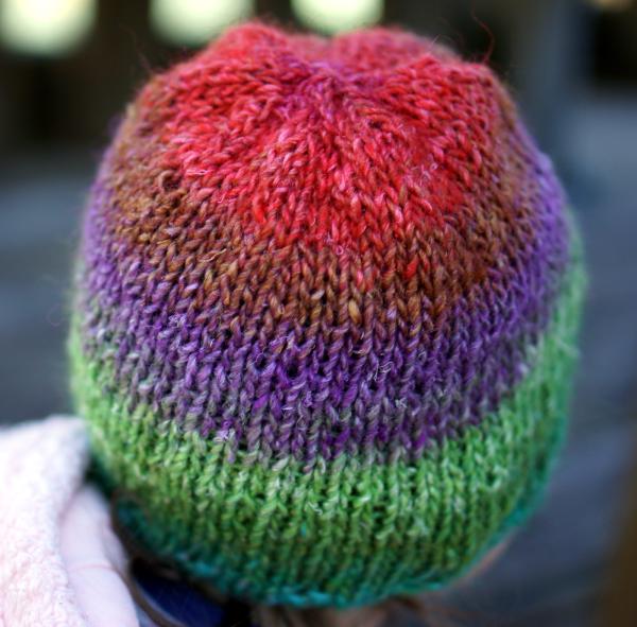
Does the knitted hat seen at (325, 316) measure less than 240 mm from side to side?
yep
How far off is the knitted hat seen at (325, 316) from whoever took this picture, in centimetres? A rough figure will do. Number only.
39
